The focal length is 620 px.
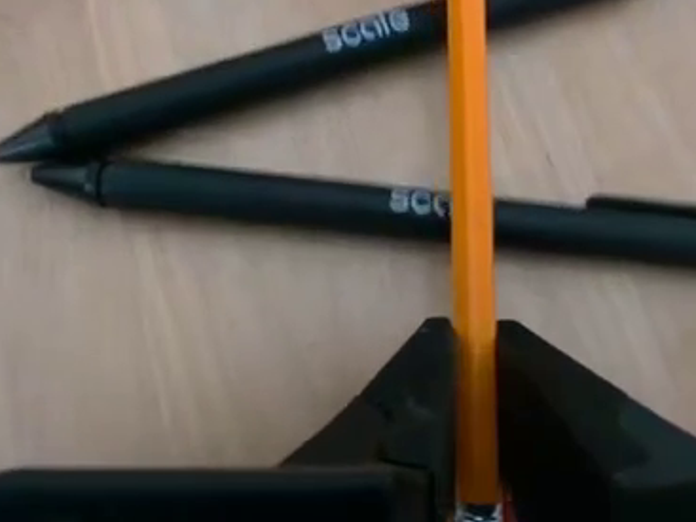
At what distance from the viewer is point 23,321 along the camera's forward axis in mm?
117

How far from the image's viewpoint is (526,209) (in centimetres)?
11.4

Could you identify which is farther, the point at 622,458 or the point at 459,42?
the point at 459,42

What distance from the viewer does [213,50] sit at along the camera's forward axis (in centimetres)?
13.0

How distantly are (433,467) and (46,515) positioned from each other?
0.038 m

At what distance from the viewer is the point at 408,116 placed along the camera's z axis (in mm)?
126

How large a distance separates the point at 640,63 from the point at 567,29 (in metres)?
0.018

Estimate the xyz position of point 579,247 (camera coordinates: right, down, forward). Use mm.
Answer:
(44, -3, 113)

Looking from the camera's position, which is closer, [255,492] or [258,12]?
[255,492]

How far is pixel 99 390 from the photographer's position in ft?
0.373

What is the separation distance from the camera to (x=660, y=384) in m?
0.113

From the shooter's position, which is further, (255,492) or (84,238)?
(84,238)

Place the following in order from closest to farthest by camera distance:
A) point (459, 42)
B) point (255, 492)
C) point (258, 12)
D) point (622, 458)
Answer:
point (255, 492) < point (622, 458) < point (459, 42) < point (258, 12)

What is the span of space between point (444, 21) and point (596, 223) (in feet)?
0.168

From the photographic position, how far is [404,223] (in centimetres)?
11.4

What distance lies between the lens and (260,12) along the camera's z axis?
5.19 inches

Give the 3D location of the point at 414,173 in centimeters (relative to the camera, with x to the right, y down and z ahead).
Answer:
(1.4, -1.8, 12.3)

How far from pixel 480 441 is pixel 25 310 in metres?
0.084

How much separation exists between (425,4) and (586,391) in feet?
0.284

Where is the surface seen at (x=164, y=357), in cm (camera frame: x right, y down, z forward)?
(-3.3, 1.7, 11.5)

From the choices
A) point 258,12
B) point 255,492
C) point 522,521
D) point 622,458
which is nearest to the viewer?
point 255,492

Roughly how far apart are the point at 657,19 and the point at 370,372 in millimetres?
103

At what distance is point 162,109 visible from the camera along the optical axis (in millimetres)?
119
